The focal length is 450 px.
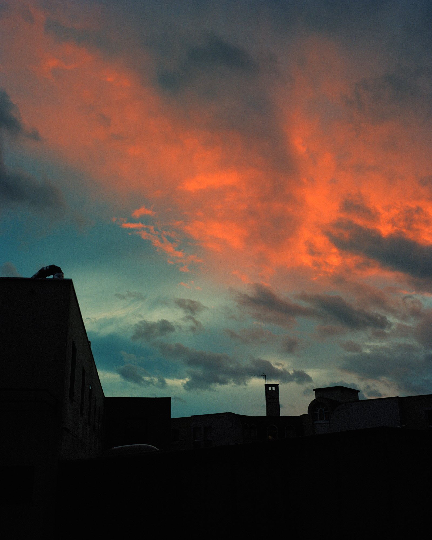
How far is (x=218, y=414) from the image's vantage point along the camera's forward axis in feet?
193

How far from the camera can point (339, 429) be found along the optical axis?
46.8m

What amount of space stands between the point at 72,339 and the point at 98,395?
1499 cm

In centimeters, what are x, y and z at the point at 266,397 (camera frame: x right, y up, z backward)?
(748, -1881, -6581)

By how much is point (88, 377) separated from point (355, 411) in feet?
109

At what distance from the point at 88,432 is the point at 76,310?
8.98 metres

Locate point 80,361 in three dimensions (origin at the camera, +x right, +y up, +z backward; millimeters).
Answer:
(-5613, -3808, -18500)

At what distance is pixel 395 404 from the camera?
4350 centimetres

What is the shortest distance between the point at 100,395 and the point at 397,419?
28773mm

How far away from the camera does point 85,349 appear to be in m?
20.0

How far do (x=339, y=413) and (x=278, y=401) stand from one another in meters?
19.6

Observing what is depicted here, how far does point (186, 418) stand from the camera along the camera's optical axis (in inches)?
2395

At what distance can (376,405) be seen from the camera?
44406mm

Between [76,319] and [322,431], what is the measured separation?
134ft

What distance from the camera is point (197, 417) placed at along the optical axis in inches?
2352

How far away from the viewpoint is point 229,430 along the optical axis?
57.2 metres

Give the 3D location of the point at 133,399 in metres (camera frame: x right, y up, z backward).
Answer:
(-7.07, -11.11, -38.31)

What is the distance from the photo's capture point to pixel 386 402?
44.1 meters
